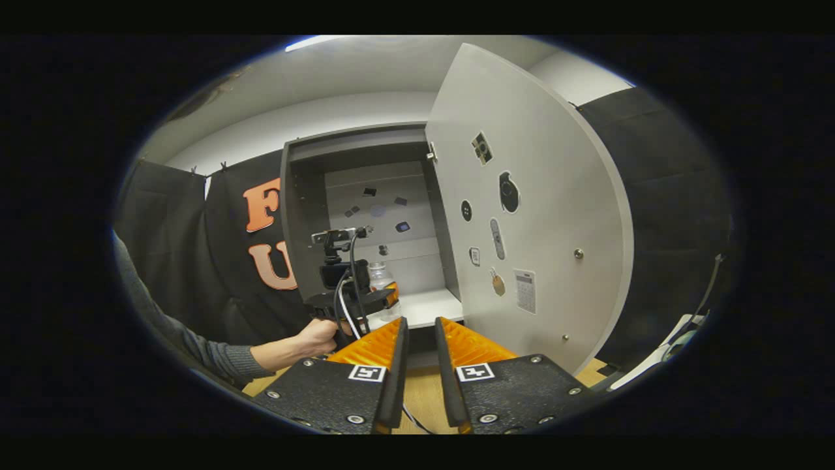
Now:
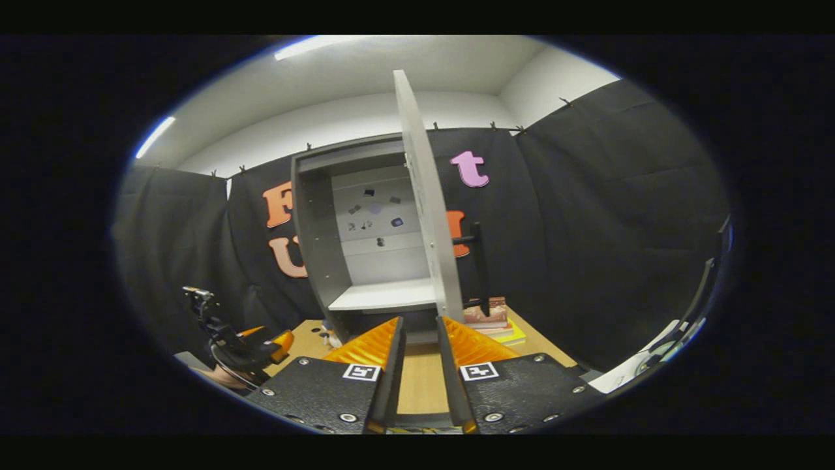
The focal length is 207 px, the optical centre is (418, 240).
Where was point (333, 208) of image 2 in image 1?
[326, 210]
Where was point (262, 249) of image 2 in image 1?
[241, 257]
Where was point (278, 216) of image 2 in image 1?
[259, 219]
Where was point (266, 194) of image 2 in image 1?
[247, 194]
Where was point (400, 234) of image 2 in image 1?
[406, 241]
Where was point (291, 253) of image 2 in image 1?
[274, 262]
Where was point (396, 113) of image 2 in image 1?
[392, 111]
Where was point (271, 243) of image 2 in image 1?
[251, 250]
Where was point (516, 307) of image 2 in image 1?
hidden
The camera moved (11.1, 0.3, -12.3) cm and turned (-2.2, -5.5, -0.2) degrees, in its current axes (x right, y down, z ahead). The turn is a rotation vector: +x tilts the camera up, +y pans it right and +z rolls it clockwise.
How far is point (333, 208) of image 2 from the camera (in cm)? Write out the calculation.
Match in image 1: (326, 210)
Lens distortion: small
Without the rotation = (326, 210) rotated by (2.2, 5.5, 0.2) degrees = (349, 203)
Shift in x = 349 − 333 = 16 px
Pixels from centre = 349 − 418 = -69 px
Depth = (focal length × move right − pixels from centre × move ahead) ÷ shift = (207 × 11.1 − (-69) × (-12.3)) ÷ 16 = (2297.7 − 848.7) ÷ 16 = 1449 ÷ 16 = 90.6 cm
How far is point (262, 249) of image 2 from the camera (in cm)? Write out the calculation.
Match in image 1: (241, 257)
Lens distortion: too large to triangulate
Estimated depth ≈ 107.3 cm
